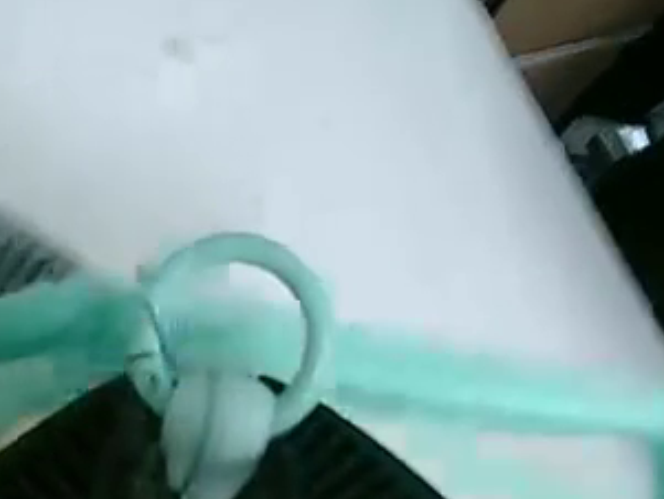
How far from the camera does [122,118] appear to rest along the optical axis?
16.31 inches

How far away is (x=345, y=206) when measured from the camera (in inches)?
18.08

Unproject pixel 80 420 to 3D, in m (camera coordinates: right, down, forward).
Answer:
(-0.031, 0.021, 0.122)

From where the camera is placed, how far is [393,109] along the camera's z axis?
50.6cm

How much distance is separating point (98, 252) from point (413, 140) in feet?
0.623

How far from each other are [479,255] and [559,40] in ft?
2.856

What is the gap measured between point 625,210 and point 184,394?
0.651m

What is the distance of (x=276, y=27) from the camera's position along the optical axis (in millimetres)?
489

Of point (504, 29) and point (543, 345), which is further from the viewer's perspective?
point (504, 29)

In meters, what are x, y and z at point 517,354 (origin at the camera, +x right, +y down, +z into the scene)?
(0.086, 0.049, 0.474)

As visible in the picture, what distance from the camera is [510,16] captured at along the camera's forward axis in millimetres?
1166

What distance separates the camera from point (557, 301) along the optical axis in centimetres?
50.5

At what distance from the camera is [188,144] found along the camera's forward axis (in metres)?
0.427

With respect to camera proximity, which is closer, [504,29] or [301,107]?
[301,107]

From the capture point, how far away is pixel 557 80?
139.2 centimetres

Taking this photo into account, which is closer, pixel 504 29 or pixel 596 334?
pixel 596 334

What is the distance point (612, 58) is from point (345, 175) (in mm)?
1068

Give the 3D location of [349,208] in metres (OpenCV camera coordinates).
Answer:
(0.008, -0.019, 0.460)

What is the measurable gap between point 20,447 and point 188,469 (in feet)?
0.068

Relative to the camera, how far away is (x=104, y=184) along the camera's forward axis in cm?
39.5

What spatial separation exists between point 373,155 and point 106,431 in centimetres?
37.3
